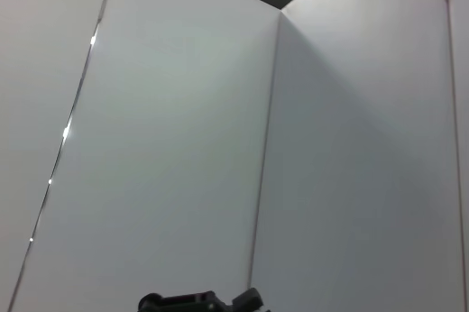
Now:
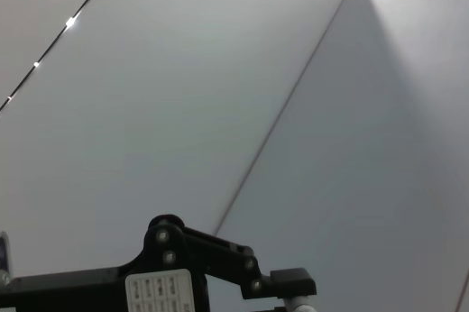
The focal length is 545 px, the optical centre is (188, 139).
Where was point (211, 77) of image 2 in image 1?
[191, 150]
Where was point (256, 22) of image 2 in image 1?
[211, 88]
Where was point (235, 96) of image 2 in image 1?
[218, 158]
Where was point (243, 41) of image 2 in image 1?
[206, 108]
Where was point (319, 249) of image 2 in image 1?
[337, 268]
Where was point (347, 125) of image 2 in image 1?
[320, 150]
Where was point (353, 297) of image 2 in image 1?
[379, 301]
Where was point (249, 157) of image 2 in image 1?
[250, 205]
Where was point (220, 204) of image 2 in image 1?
[241, 256]
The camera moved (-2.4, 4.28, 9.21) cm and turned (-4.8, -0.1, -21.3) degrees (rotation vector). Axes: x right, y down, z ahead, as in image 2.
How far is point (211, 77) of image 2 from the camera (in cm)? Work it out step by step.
Match in image 1: (191, 150)
Lens distortion: small
With the camera's turn undone = (191, 150) rotated by (4.8, 0.1, 21.3) degrees = (196, 106)
Disparity in y = 106 - 77 = 29 px
Pixels from centre = 106 - 139 = -33 px
Depth = (focal length × move down - pixels from centre × move ahead) / disparity = (545 × 4.28 - (-33) × 9.21) / 29 = (2332.6 - (-303.93)) / 29 = 2636.53 / 29 = 90.9 cm
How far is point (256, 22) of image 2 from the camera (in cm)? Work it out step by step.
Match in image 1: (211, 88)
Lens distortion: small
With the camera's turn undone = (211, 88) rotated by (4.8, 0.1, 21.3) degrees = (238, 55)
Disparity in y = 55 - 22 = 33 px
Pixels from centre = 55 - 139 = -84 px
Depth = (focal length × move down - pixels from centre × move ahead) / disparity = (545 × 4.28 - (-84) × 9.21) / 33 = (2332.6 - (-773.64)) / 33 = 3106.24 / 33 = 94.1 cm
